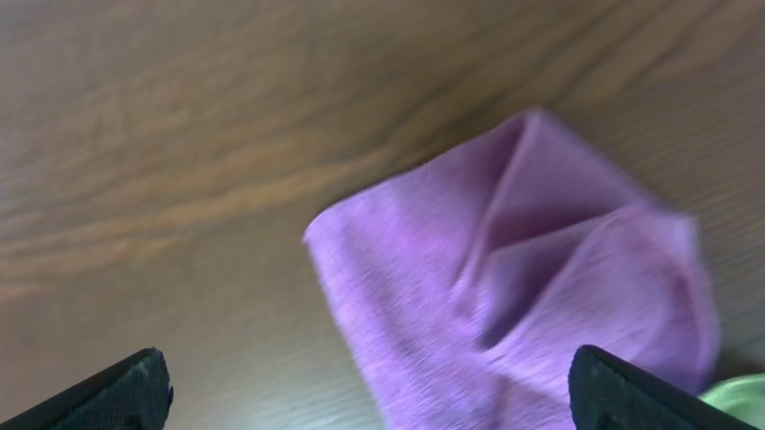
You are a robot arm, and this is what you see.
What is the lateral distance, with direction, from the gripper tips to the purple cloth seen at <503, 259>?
8.1 cm to the right
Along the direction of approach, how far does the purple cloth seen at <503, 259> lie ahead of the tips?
14.0 cm
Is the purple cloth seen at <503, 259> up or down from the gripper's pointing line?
down
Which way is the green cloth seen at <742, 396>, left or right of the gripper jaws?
right
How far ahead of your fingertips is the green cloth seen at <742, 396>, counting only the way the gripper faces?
7.2 cm
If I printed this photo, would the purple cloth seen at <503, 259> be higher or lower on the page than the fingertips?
higher
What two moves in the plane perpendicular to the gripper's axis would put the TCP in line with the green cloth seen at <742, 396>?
17.7 cm to the right, then 8.1 cm down
